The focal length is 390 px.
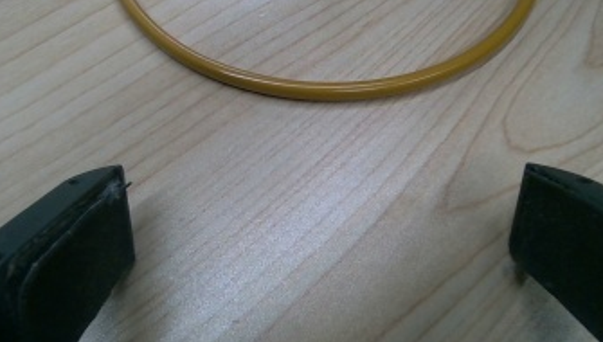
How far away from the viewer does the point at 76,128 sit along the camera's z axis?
10.9 cm

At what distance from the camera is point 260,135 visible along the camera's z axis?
0.361 feet

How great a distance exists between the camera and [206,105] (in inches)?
4.48

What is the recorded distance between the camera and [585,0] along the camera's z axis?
135 millimetres

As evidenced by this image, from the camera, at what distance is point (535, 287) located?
3.77 inches

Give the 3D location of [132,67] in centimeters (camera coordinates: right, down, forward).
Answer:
(-5.3, -3.3, 11.9)

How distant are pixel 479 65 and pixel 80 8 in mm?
134

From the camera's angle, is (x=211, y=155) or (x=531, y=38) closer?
(x=211, y=155)

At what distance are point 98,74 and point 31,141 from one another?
28 millimetres

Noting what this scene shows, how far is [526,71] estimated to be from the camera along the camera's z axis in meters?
0.122

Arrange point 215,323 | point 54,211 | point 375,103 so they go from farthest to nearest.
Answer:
point 375,103 > point 215,323 > point 54,211

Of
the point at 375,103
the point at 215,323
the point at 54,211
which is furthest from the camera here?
the point at 375,103

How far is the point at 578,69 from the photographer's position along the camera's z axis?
123mm

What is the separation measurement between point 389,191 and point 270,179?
0.103 feet

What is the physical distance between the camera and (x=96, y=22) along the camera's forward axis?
0.413 ft

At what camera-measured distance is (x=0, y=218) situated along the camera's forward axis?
98 mm

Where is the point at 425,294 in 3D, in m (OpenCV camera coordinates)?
(0.029, 0.029, 0.094)

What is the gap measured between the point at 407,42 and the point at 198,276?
0.309ft

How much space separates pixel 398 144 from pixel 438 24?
4.9cm

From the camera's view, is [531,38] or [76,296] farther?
[531,38]

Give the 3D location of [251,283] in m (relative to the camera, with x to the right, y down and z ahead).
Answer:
(-0.012, 0.027, 0.094)

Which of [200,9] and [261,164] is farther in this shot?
[200,9]
